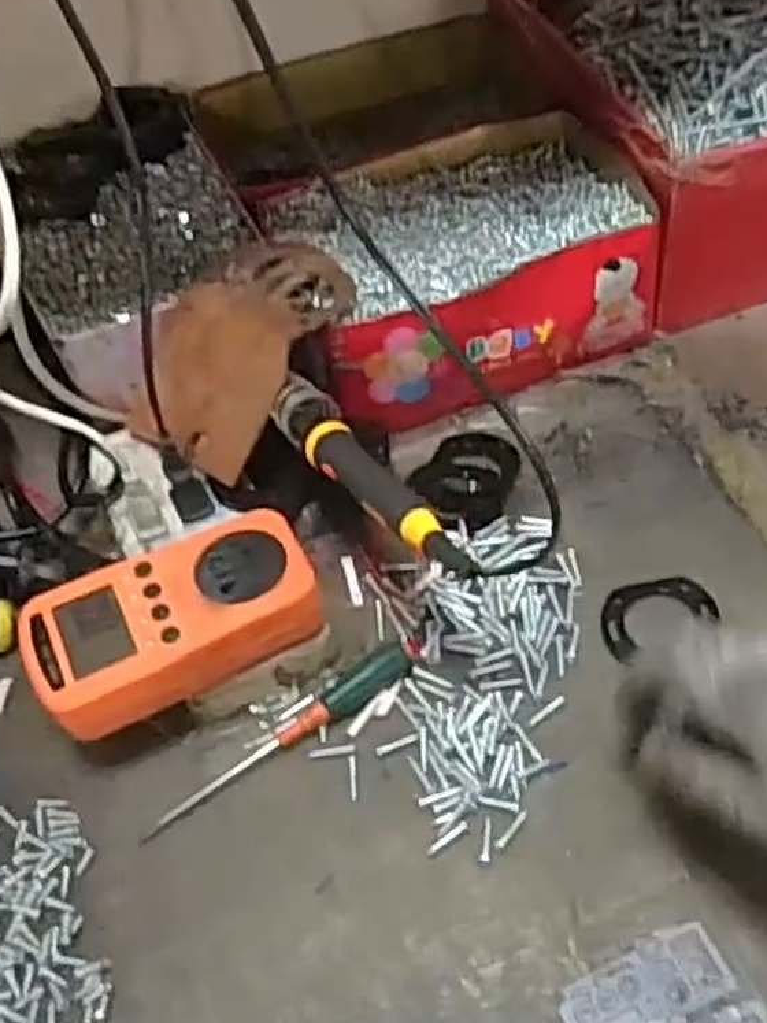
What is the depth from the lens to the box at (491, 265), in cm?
60.5
